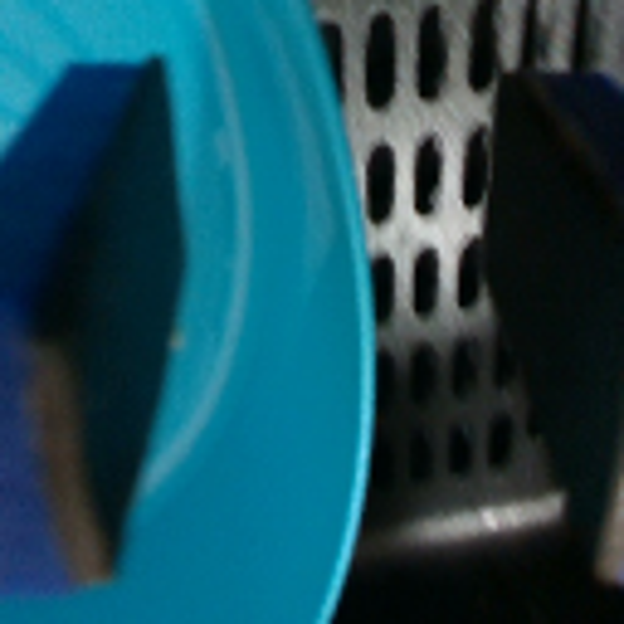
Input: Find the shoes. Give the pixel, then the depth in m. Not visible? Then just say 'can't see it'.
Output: can't see it
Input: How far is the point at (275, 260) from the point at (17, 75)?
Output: 0.063 m.
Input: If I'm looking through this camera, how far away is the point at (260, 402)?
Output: 0.144 m.
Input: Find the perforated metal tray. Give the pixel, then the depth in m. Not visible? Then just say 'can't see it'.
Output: (441, 270), 0.150 m
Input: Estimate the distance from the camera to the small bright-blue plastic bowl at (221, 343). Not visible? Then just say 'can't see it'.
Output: 0.151 m.
